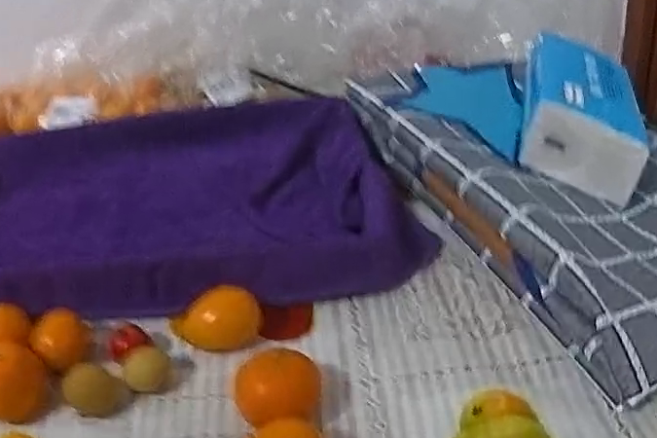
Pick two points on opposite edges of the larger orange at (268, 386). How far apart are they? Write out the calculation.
Physical size ~ 4.0 cm
Opposite edges: (234, 392), (320, 378)
Apparent size = sqrt((320 - 234)**2 + (392 - 378)**2) = 87 px
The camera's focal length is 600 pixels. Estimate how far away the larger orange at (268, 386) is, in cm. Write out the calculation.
Distance = focal length * physical size / apparent size = 600 * 4.0 / 87 = 27.6 cm
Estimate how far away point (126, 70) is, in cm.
54.6
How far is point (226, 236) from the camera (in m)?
0.387
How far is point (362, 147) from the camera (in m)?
0.401
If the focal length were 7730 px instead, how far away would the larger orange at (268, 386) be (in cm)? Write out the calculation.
Distance = focal length * physical size / apparent size = 7730 * 4.0 / 87 = 355.4 cm
